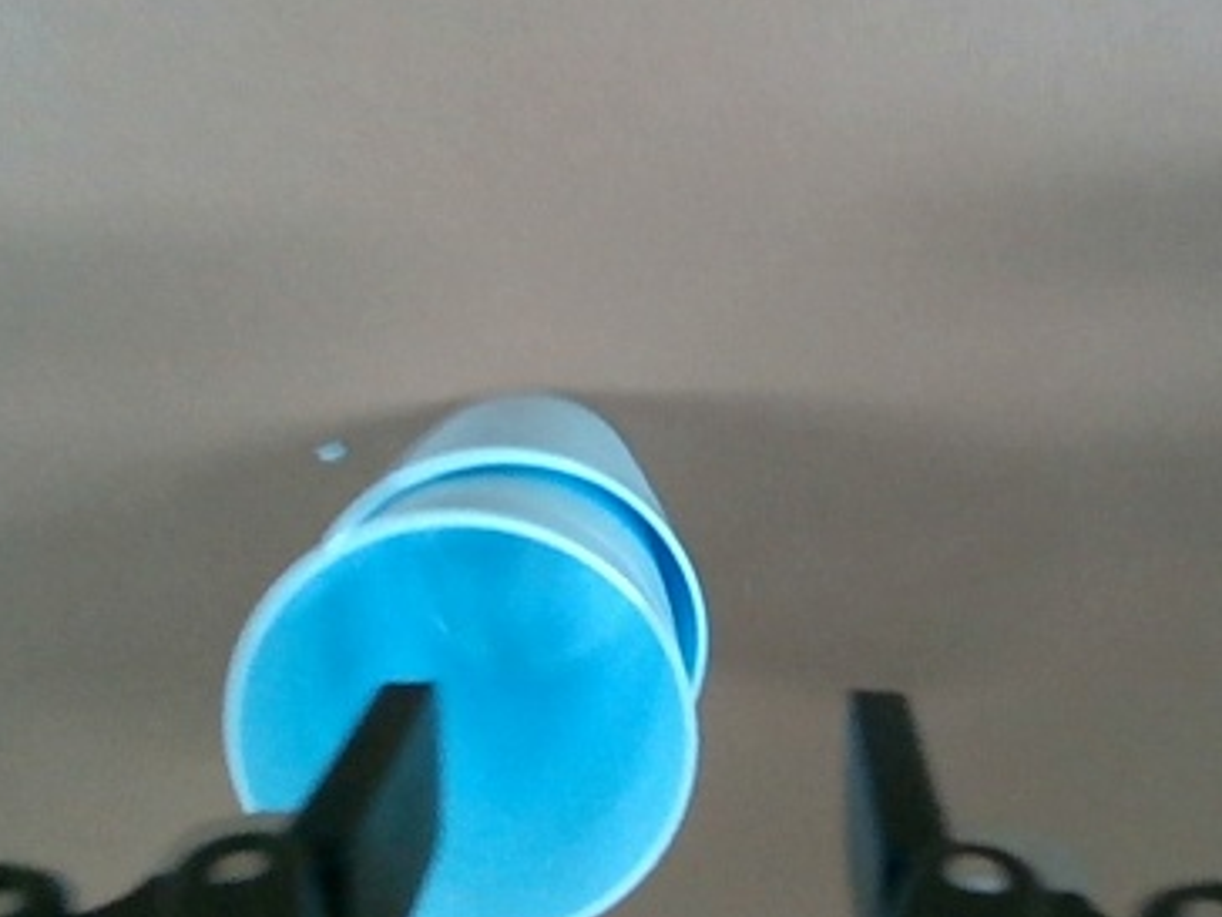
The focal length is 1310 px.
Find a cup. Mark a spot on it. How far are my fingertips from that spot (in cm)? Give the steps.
Where the fingertips would meet: pixel (640, 802), depth ≈ 16.4 cm
Cup: pixel (475, 730), depth ≈ 27.1 cm
Ahead = object depth − fingertip depth = 27.1 − 16.4 = 10.7 cm
Right of the fingertips ≈ -4.1 cm
Down from the fingertips ≈ 2.6 cm
Distance = √(ahead² + right² + down²) = √(10.7² + (-4.1)² + 2.6²) = 11.7 cm
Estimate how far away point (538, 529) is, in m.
0.213
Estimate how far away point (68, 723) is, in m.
0.327
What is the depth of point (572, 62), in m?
0.305
